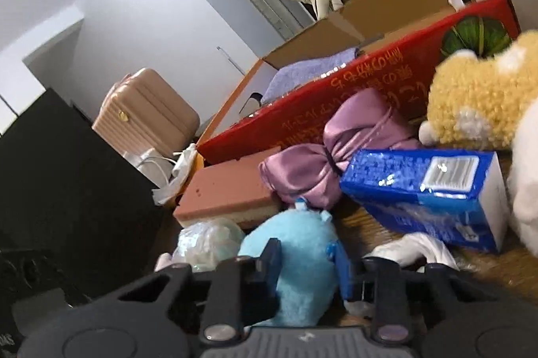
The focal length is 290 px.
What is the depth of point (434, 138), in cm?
16.6
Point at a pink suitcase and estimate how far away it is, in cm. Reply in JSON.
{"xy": [143, 113], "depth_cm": 57.5}
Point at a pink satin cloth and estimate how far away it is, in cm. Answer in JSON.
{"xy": [365, 123], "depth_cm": 18.7}
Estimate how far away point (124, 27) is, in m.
2.52
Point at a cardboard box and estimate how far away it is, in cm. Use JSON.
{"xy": [450, 196], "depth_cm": 10.1}
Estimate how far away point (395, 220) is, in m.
0.15
